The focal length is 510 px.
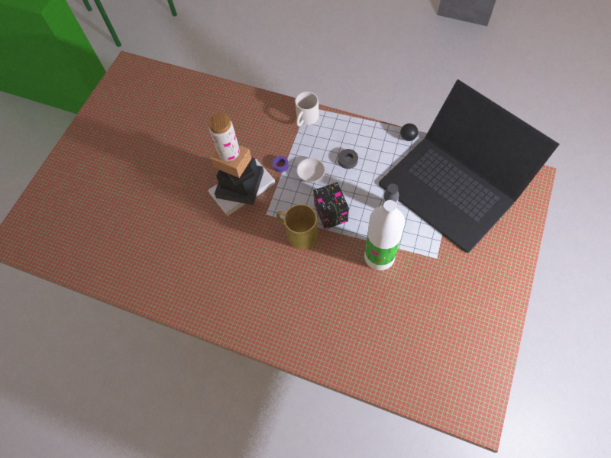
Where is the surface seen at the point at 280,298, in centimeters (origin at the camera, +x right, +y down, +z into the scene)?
(-7.0, 19.8, 145.8)

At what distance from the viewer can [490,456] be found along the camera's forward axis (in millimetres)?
1968

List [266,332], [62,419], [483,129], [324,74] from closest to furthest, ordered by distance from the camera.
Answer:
[266,332] → [483,129] → [62,419] → [324,74]

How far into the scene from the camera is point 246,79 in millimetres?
2840

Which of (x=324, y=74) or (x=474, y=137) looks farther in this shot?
(x=324, y=74)

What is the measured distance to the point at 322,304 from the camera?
1.445 m

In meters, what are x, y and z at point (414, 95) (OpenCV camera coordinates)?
(0.578, -0.708, 2.735)

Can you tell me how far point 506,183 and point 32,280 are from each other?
2.079 meters

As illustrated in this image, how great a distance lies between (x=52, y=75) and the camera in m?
2.514

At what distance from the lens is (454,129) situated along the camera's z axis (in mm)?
1582

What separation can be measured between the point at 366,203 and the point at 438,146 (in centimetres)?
30.4

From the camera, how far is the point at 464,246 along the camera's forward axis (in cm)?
148.7

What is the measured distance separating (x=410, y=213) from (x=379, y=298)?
0.288m

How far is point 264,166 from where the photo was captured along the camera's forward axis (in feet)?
5.424

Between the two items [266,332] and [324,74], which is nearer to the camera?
[266,332]

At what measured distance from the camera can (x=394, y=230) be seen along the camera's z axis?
1.264 meters

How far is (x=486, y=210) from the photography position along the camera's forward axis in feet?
5.026

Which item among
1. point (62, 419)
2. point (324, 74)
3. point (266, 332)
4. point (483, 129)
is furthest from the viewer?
point (324, 74)

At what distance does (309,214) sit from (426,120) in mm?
1411

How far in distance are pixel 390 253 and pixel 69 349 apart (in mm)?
1578

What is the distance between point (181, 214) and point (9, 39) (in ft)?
4.875

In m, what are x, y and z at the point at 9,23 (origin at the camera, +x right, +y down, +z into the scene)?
(-1.287, -0.895, 2.239)
